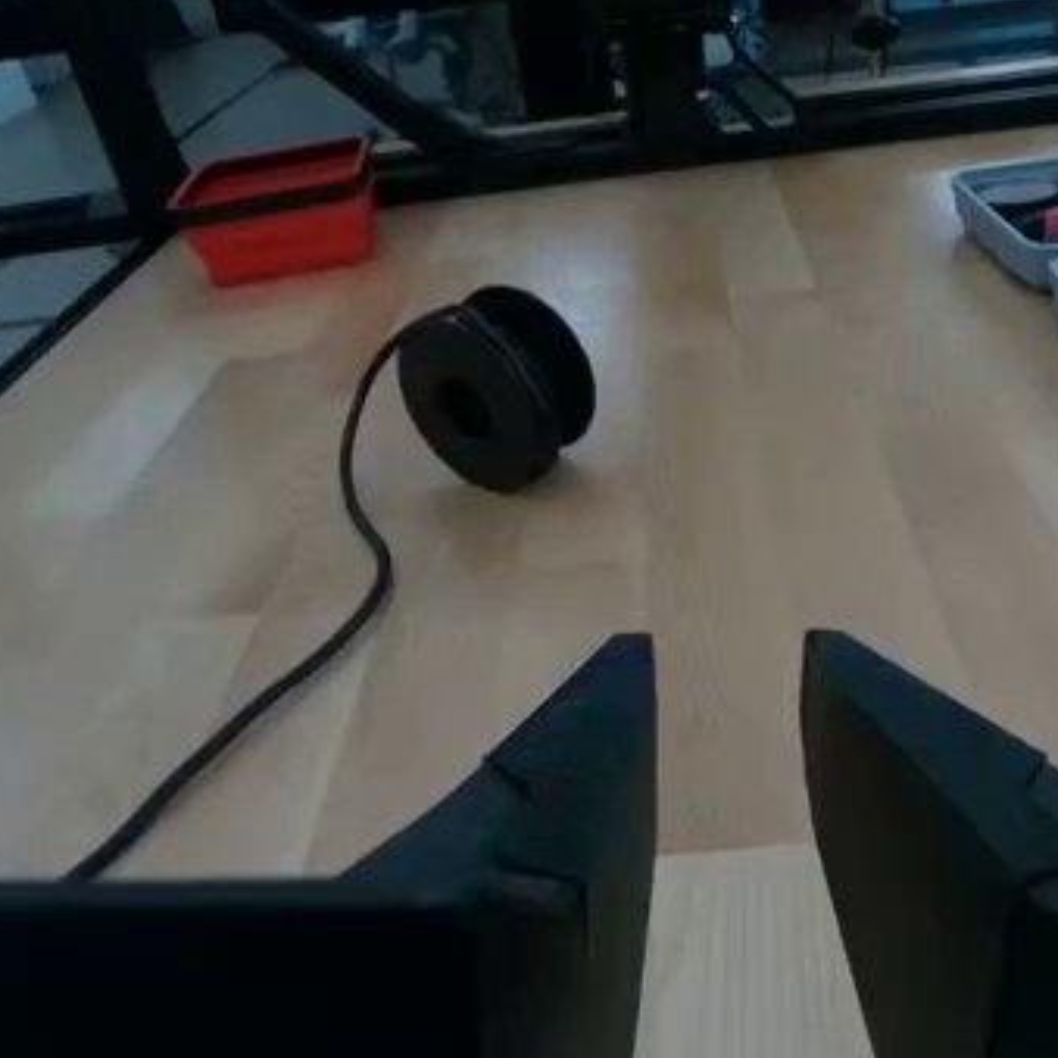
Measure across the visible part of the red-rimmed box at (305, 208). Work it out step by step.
Real span ≈ 11.0 cm
Edges: (184, 231), (371, 196)
Span in pixels = √((371 - 184)² + (231 - 196)²) = 190 px
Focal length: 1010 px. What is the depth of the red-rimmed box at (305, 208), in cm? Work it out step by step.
Distance from the camera = focal length · real span / span in pixels = 1010 · 11.0 / 190 = 58.5 cm
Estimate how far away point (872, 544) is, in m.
0.330
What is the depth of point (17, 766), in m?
0.291
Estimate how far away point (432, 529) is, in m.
0.368
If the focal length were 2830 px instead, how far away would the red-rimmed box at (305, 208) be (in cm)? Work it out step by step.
Distance from the camera = focal length · real span / span in pixels = 2830 · 11.0 / 190 = 163.8 cm
